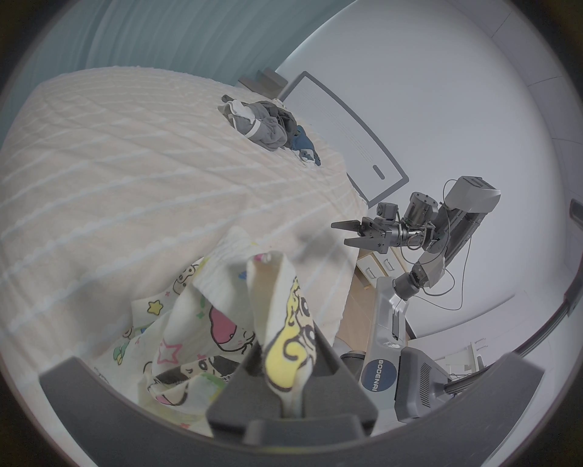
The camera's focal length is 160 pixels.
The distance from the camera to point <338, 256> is 0.56 m.
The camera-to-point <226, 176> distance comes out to 0.39 m.
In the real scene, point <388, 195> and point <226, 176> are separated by 1.44 m, point to point.
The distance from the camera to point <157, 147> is 0.28 m.
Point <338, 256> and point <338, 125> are 1.33 m apart.
